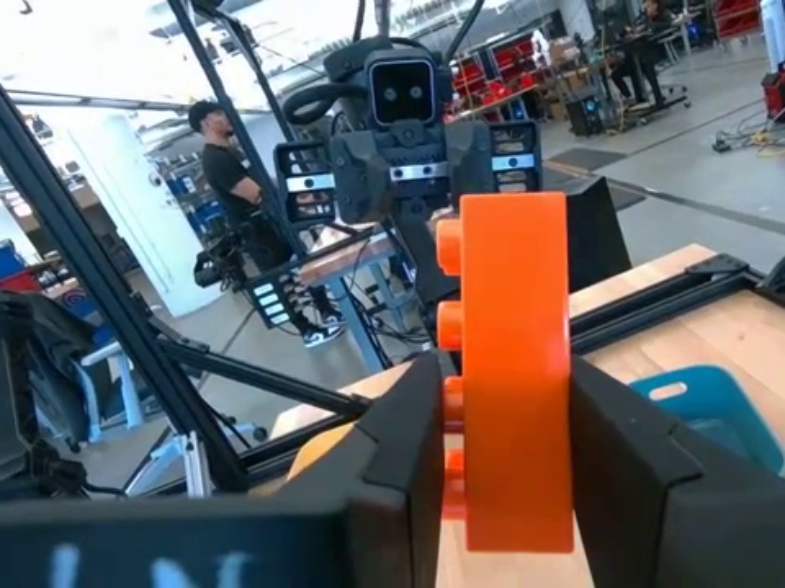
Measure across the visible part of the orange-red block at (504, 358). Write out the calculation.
True size ≈ 6.6 cm
Opposite edges: (501, 193), (508, 550)
Apparent size = √((508 - 501)² + (550 - 193)²) = 357 px
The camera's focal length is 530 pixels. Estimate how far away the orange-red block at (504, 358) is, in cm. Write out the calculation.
Distance = focal length · true size / apparent size = 530 · 6.6 / 357 = 9.8 cm
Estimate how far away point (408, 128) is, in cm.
38.2
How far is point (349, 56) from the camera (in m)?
0.40
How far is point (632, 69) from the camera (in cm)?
542.9
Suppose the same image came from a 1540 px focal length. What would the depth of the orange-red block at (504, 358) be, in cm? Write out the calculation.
Distance = focal length · true size / apparent size = 1540 · 6.6 / 357 = 28.5 cm
